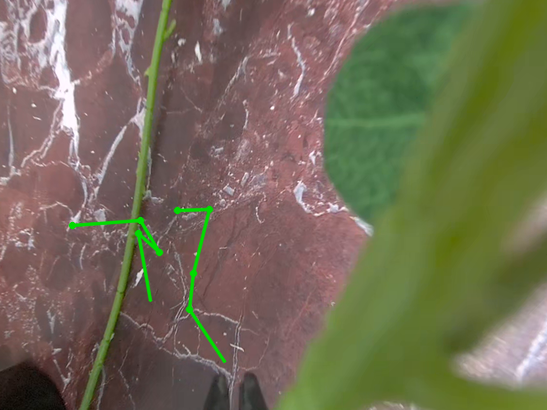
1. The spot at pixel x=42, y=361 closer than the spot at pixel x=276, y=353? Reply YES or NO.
NO
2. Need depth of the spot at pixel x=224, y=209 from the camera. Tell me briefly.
Approximately 0.198 meters.
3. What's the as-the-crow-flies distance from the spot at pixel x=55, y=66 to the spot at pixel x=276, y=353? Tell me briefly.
0.247 meters
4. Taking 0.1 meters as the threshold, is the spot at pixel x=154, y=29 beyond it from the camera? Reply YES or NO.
YES
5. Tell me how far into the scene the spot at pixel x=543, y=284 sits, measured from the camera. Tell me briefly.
0.162 meters, roughly.
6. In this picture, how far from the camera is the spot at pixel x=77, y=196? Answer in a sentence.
It's 0.227 meters away.
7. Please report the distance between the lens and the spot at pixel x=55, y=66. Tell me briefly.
0.227 meters.
